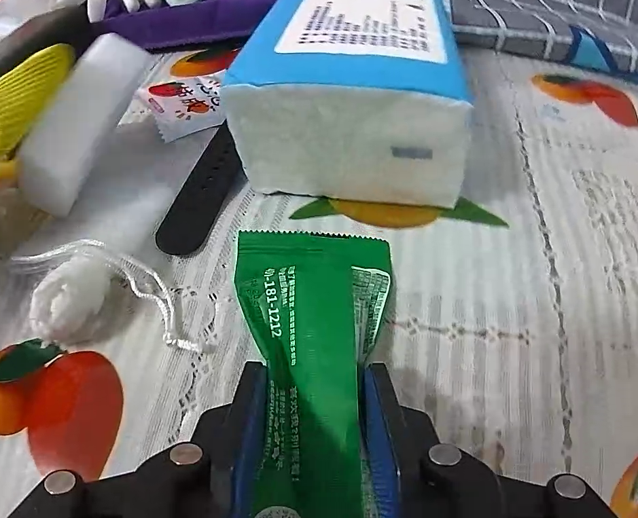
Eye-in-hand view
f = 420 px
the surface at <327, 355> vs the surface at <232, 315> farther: the surface at <232, 315>
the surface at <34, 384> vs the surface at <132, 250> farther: the surface at <132, 250>
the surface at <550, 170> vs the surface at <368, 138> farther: the surface at <550, 170>
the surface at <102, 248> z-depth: 147 mm
